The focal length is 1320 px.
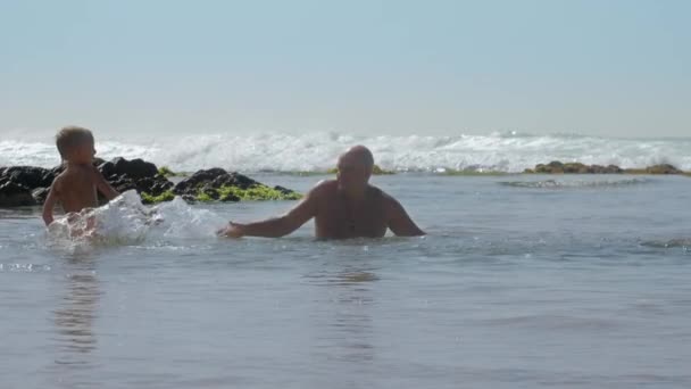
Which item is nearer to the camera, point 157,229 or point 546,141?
point 157,229

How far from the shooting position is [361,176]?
10.3 metres

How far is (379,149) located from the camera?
4728 centimetres

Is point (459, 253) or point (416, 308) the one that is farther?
point (459, 253)

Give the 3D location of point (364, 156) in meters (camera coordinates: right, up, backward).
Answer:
(0.14, 0.29, -10.16)

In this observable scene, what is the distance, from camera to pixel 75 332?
208 inches

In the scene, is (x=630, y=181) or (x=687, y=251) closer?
(x=687, y=251)

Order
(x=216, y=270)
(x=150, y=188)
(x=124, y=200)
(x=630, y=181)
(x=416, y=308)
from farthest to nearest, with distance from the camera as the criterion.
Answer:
(x=630, y=181)
(x=150, y=188)
(x=124, y=200)
(x=216, y=270)
(x=416, y=308)

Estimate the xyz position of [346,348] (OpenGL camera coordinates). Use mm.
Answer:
(2, -579, -4945)

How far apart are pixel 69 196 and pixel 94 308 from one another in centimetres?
470

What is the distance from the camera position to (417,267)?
819 centimetres

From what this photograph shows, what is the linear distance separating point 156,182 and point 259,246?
30.4 feet

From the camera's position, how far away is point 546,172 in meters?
35.8

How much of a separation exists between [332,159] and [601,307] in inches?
1544

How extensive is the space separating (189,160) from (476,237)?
125 feet

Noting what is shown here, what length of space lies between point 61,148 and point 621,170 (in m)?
27.5

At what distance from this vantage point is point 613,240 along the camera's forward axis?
10523mm

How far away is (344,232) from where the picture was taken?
34.1ft

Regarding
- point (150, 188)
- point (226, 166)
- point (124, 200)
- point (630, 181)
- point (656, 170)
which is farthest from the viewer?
point (226, 166)

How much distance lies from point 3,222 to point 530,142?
1410 inches

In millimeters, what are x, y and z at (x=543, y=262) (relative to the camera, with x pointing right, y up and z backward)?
(1302, -444, -8641)

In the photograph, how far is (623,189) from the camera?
74.3 feet

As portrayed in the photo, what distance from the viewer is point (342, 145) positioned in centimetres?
4853
